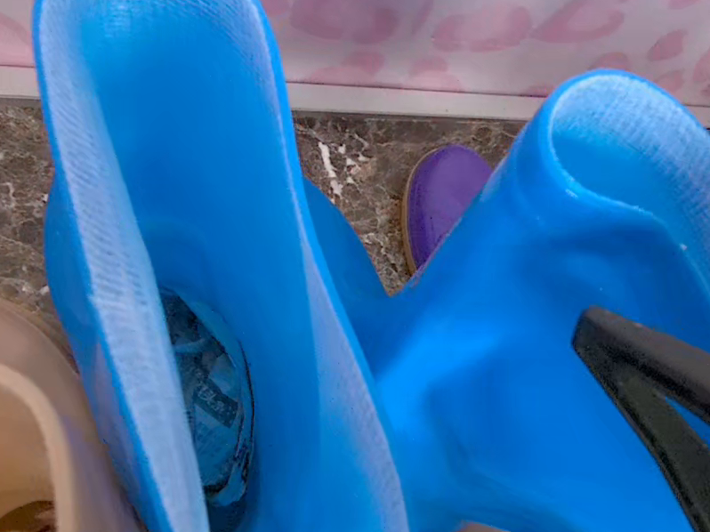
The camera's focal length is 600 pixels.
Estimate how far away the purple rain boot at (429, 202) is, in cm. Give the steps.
True span ≈ 7.3 cm
Opposite edges: (403, 238), (469, 149)
Span in pixels = √((469 - 403)² + (238 - 149)²) = 111 px
Depth = focal length × true span / span in pixels = 600 × 7.3 / 111 = 39.5 cm
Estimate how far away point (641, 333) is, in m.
0.134
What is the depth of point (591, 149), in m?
0.161
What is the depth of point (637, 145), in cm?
15.9
